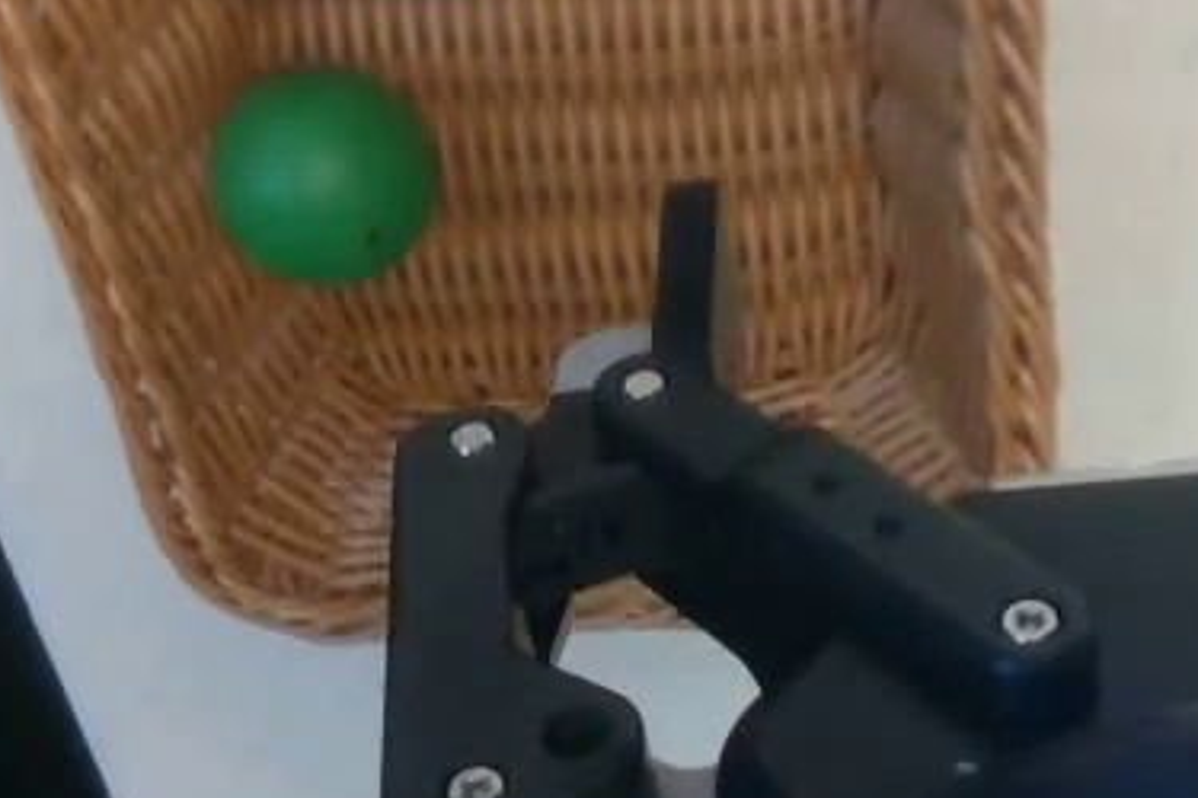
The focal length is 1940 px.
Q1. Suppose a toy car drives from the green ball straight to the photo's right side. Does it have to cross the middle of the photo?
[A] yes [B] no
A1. A

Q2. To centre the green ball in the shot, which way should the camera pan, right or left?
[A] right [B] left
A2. B

